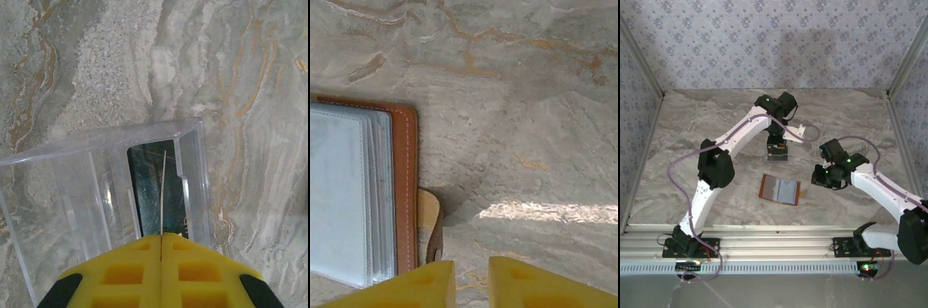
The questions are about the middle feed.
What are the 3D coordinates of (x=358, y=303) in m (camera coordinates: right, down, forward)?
(-0.020, 0.028, 0.071)

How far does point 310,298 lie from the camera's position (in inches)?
9.52

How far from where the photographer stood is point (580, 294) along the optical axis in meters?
0.07

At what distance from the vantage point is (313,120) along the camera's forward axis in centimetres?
17.8

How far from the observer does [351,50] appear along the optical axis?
0.17 metres

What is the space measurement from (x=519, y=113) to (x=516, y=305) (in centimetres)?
9.9

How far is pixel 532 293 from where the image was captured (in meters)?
0.07

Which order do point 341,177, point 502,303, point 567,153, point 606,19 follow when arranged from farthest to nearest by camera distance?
1. point 341,177
2. point 567,153
3. point 606,19
4. point 502,303

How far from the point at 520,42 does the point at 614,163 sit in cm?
6.2

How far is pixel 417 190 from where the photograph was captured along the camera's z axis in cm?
18.4

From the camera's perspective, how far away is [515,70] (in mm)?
149

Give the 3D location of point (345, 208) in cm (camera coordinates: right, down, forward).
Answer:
(-6.0, 2.8, 18.7)

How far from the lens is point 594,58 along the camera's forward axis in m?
0.14

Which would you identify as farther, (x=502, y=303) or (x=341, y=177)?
(x=341, y=177)

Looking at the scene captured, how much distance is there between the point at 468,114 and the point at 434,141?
2.2 cm

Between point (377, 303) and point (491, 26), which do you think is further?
point (491, 26)

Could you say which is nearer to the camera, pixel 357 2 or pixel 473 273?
pixel 357 2

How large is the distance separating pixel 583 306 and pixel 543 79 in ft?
0.32

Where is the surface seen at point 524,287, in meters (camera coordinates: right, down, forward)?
(0.012, 0.027, 0.075)

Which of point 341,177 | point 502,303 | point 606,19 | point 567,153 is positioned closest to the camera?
point 502,303

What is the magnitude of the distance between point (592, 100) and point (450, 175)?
0.07 meters

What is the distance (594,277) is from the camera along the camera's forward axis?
165 millimetres

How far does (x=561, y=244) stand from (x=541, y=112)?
2.42 inches
